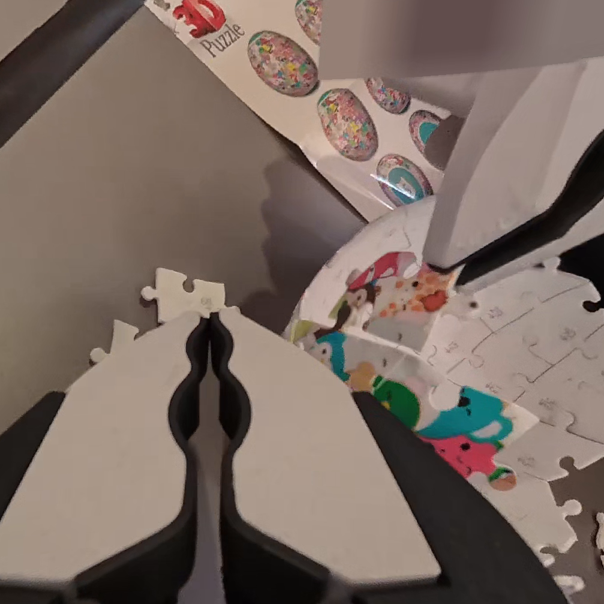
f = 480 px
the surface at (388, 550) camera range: 3 inches
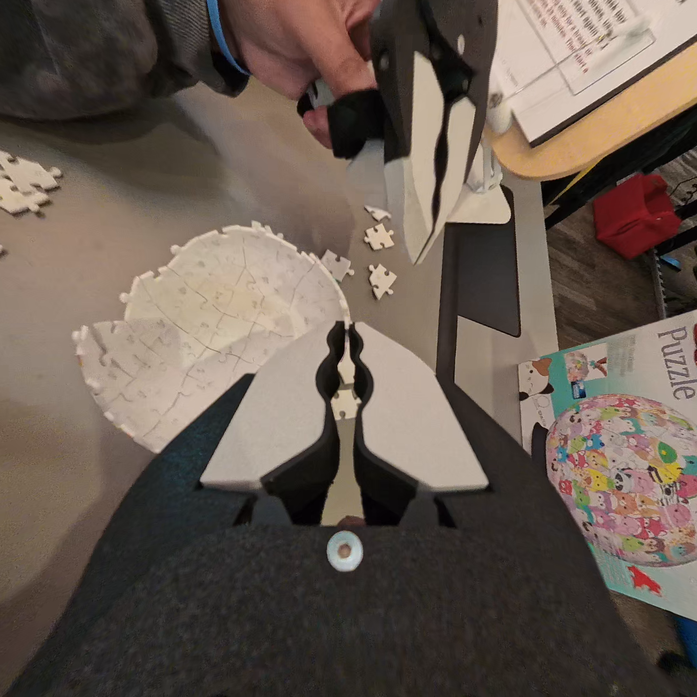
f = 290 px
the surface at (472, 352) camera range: 13 inches
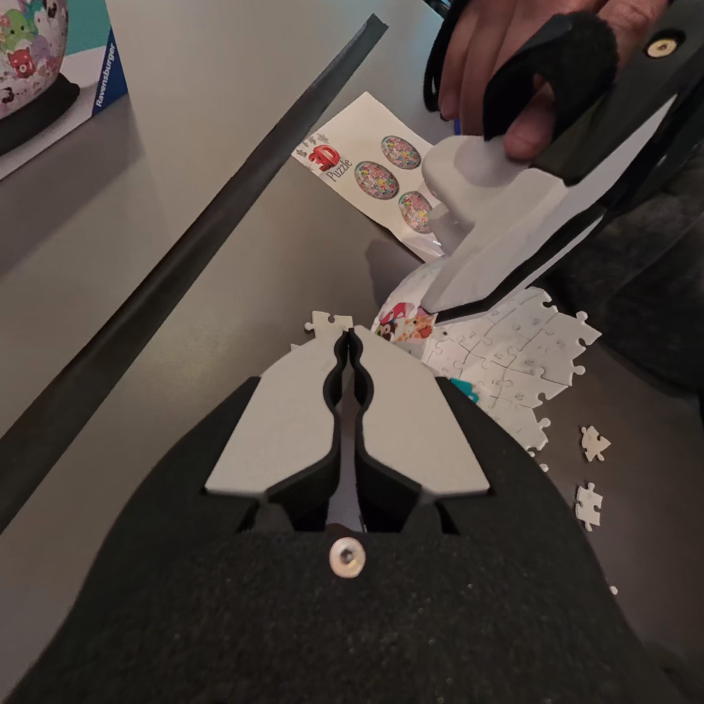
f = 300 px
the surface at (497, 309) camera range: 8 inches
